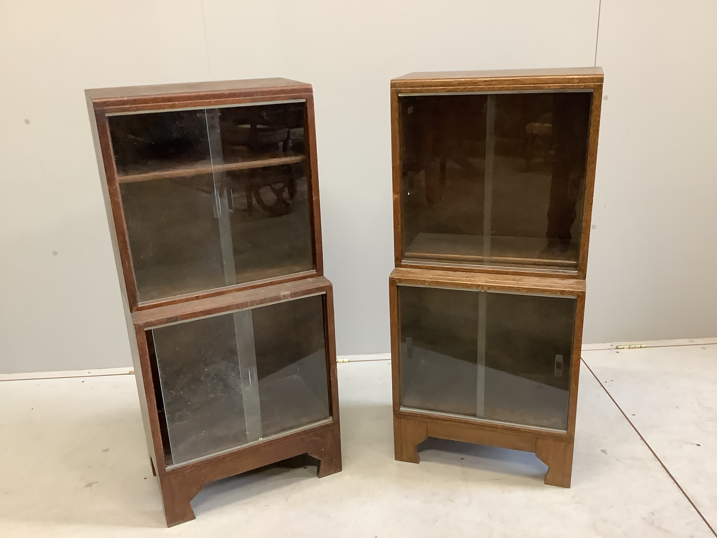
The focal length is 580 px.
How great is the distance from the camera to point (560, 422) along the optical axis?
187 centimetres

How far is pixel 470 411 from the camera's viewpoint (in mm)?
1959

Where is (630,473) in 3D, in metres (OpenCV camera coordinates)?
(0.90, 0.68, 1.91)

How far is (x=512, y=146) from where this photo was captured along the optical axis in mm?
1814

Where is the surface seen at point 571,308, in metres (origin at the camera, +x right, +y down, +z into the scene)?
(0.65, 0.12, 1.78)

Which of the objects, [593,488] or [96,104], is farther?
[593,488]

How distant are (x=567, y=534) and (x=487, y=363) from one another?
21.8 inches

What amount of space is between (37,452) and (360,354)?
1.38 metres

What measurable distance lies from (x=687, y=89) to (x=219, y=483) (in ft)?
7.85

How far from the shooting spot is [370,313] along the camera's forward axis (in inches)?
106

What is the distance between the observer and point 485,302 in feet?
6.18

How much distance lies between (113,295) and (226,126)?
128 cm

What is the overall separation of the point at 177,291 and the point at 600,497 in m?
1.46

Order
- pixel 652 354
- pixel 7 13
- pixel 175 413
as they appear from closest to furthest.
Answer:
pixel 175 413 < pixel 7 13 < pixel 652 354

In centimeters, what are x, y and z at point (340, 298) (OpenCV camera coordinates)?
(-8, 13, 267)

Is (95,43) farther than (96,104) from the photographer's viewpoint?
Yes

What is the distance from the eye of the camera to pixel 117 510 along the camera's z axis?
186cm

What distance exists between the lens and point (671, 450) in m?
2.02

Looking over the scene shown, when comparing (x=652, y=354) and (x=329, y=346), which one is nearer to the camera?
(x=329, y=346)

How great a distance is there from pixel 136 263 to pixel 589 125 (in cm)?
137

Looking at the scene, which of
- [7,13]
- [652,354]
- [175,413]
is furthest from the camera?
[652,354]

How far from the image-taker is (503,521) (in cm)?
174

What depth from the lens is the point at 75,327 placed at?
2645 mm
